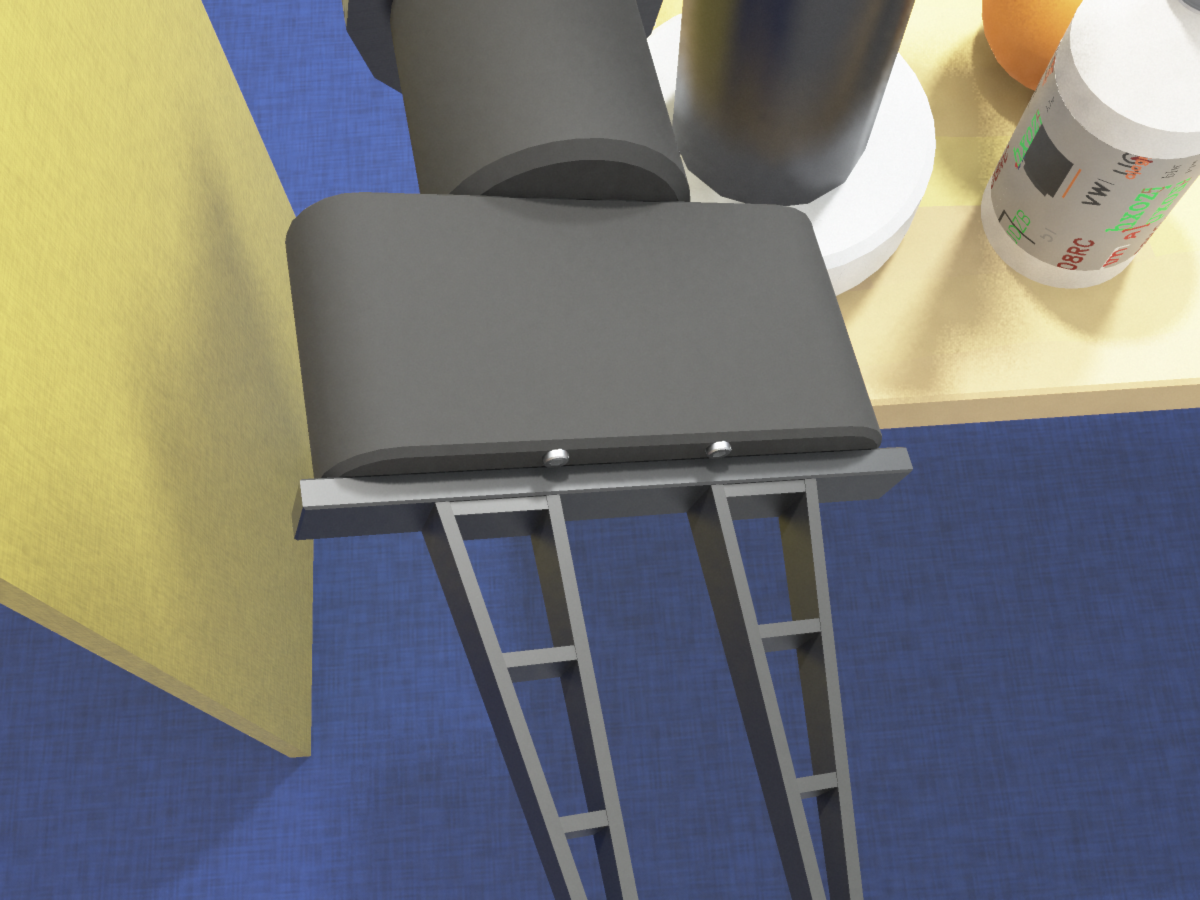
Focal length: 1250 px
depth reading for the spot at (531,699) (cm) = 123.4
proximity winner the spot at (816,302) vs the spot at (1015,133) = spot at (816,302)
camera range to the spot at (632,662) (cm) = 124.7
